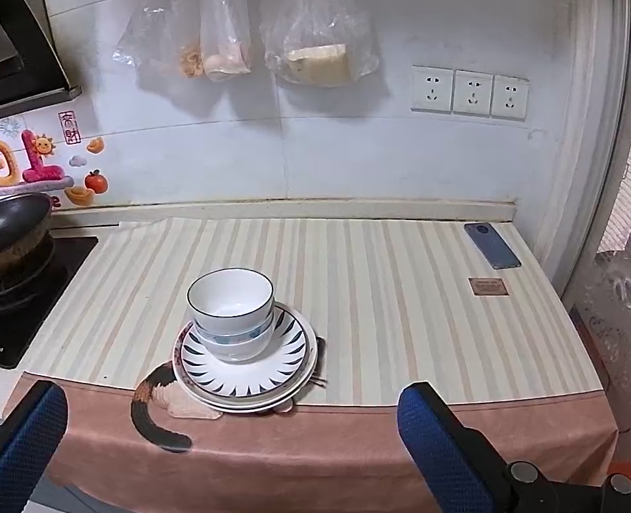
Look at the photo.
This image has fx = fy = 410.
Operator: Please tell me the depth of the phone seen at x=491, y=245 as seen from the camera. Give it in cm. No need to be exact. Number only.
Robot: 82
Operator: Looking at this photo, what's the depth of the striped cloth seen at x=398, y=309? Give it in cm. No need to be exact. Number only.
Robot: 68
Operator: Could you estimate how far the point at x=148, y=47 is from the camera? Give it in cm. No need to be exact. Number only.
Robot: 61
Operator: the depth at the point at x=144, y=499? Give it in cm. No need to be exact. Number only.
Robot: 53
